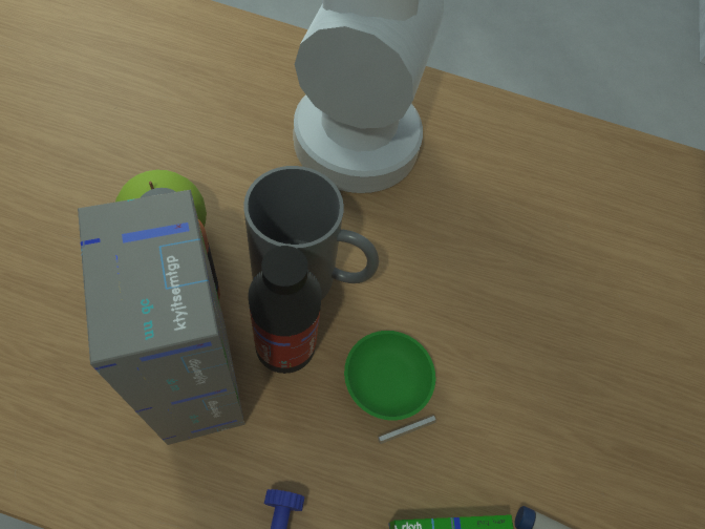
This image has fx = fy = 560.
Query: From where the camera sits, does the bowl @ (x=389, y=375) lie nearer than the box @ (x=157, y=315)? Answer yes or no.
Result: no
Query: From where the camera sits, does the mug @ (x=301, y=219) lie nearer than the bottle @ (x=284, y=310)? Answer yes or no.
Result: no
Query: From where the camera sits, does the spot at (x=240, y=326) lie nearer than the spot at (x=141, y=280)? Answer yes or no.
Result: no
